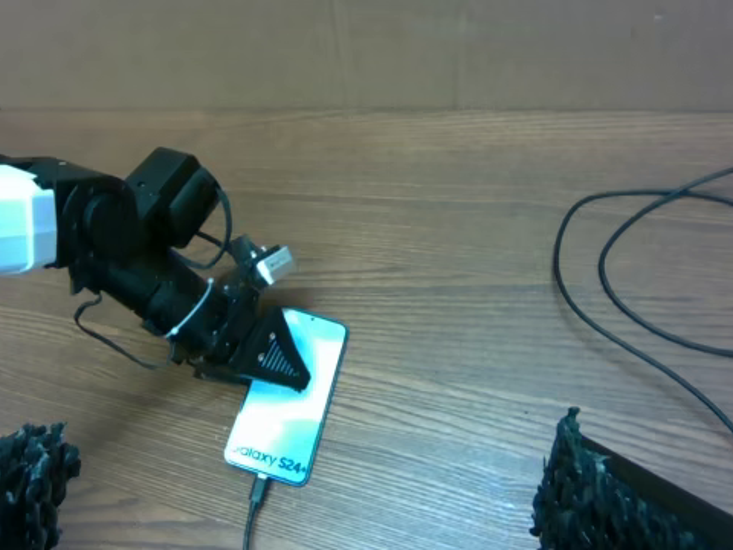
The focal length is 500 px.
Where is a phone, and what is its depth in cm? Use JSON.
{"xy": [277, 430], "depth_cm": 45.2}
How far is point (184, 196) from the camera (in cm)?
39.6
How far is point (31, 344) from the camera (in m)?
0.58
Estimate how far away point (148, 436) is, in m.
0.49
